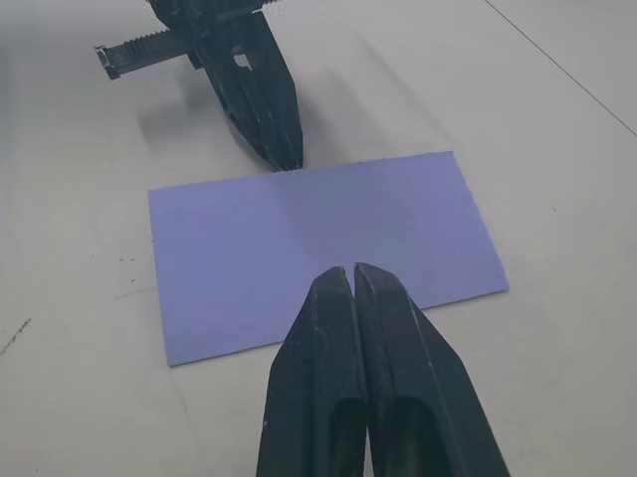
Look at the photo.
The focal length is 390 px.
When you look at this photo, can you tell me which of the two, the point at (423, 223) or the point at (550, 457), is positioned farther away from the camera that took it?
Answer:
the point at (423, 223)
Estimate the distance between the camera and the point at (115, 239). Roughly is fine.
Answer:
~0.16 meters
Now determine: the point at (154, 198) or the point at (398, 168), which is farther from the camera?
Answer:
the point at (398, 168)
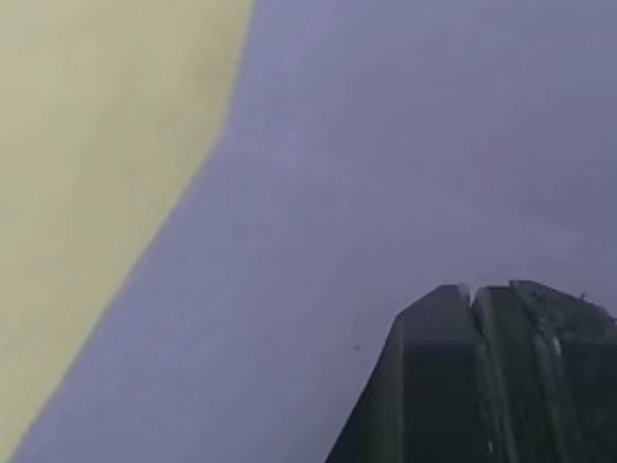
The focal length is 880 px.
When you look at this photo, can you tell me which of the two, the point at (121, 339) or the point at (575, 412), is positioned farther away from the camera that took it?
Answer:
the point at (121, 339)
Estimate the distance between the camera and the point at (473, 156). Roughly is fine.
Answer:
~0.11 meters
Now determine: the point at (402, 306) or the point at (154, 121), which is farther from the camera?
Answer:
the point at (154, 121)
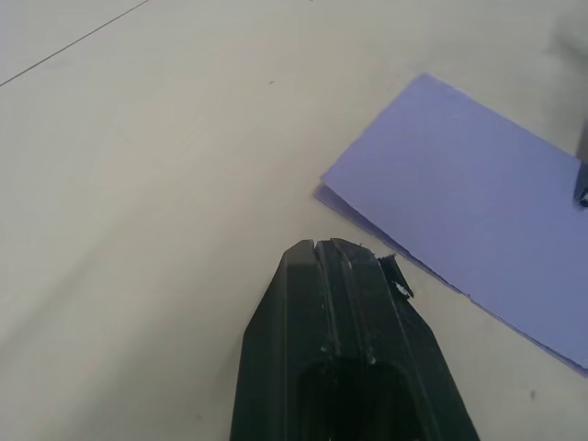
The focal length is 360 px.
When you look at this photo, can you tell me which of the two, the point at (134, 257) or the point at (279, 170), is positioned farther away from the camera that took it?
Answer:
the point at (279, 170)
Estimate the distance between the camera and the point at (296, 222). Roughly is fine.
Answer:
~0.11 meters
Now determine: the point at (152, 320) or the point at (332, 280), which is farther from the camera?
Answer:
the point at (152, 320)
